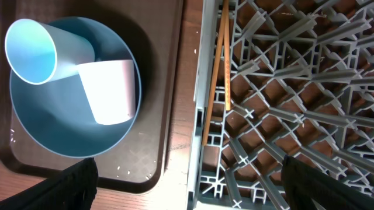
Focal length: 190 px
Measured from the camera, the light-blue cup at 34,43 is ten inches away.
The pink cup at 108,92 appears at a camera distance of ten inches.
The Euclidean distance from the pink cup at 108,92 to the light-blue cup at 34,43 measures five inches.
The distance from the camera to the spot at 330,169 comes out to eight inches.
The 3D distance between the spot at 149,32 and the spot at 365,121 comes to thirteen inches.
